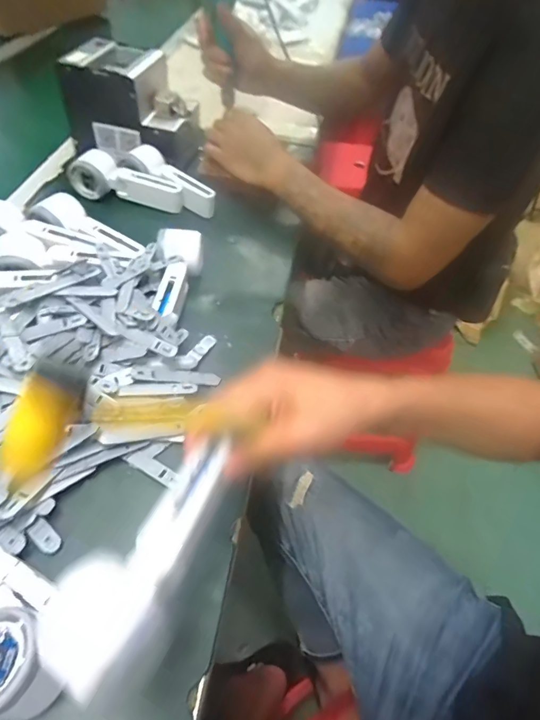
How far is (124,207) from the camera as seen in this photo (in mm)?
681

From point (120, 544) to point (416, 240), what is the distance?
1.558 ft

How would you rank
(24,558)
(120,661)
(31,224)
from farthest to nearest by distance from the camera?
(31,224), (24,558), (120,661)

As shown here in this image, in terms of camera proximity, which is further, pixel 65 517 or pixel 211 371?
pixel 211 371

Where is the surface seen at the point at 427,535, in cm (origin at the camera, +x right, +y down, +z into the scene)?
(44.4, 49.5, 120.4)

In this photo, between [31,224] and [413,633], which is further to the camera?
[31,224]

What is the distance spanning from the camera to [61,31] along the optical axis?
122.1cm

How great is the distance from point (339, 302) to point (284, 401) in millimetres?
450

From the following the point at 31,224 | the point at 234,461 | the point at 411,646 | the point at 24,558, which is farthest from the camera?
the point at 31,224

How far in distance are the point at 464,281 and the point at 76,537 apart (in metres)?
0.707

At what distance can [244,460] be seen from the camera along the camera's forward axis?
0.307 m

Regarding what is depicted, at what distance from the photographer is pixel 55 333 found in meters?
0.445

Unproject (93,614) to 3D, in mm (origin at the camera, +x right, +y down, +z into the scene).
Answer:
(-103, 148, 248)

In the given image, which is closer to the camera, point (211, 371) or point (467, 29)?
point (211, 371)

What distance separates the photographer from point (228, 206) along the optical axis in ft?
2.207

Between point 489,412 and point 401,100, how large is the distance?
469mm

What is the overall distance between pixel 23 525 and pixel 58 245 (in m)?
0.333

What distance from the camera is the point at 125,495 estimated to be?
1.265ft

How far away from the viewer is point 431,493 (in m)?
1.204

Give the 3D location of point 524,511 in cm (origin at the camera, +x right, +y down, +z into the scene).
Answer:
(67.1, 39.8, 112.2)

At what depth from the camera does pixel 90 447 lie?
39.0cm

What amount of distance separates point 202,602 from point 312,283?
1.819 feet

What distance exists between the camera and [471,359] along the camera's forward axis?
61.56 inches
